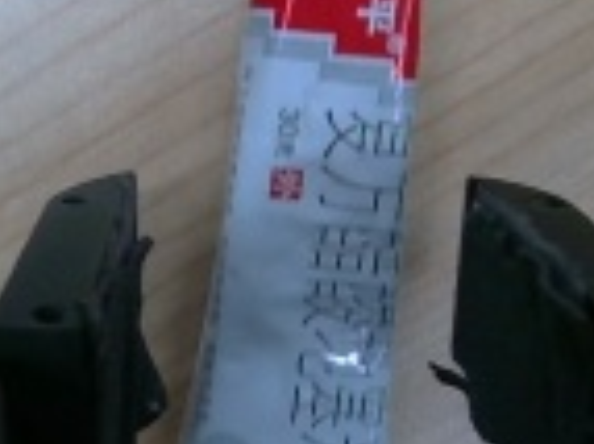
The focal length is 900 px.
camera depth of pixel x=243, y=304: 10.5 cm
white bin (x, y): white bin not found
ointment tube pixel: x=309, y=259
